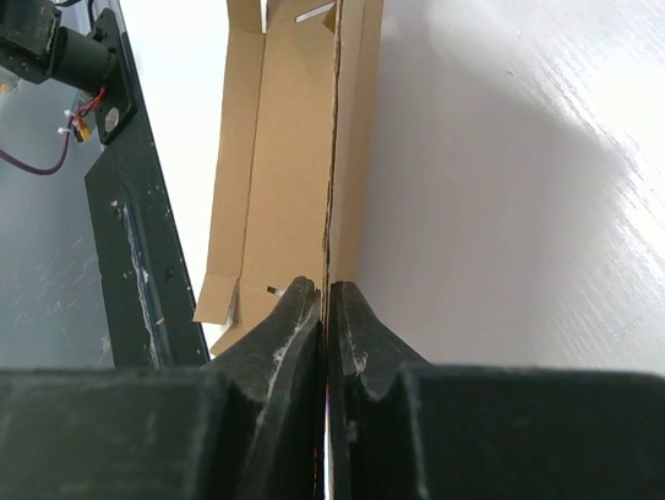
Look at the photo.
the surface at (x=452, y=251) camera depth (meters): 0.278
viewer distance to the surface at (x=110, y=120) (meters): 0.554
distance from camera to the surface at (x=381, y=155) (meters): 0.318
